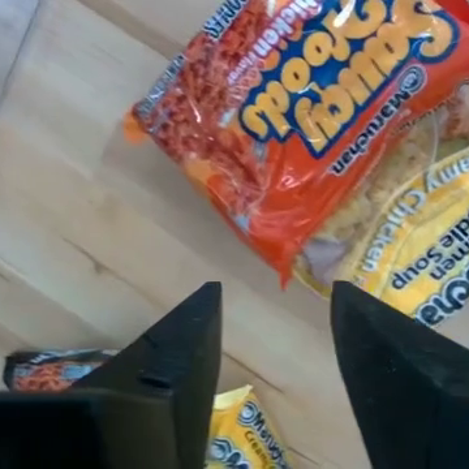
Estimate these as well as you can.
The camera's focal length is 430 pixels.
What direction, left or right, puts the gripper in line with the yellow Creamy Chicken packet at (457, 241)?
=> right
Figure out if the end effector must move up or down in its own image frame to point at the red Saucy Noodle packet at (321, 117).
=> up
how far do the fingers have to go forward to get to the red Saucy Noodle packet at (321, 117)
[centimetres] Digits only.
=> 8.5
Determine whether the red Saucy Noodle packet at (321, 117) is positioned to the right of the gripper in the frame.
=> yes
how far forward along the gripper's axis is the yellow Creamy Chicken packet at (457, 241) relative to the finger tips
[centimetres] Digits only.
=> 9.1
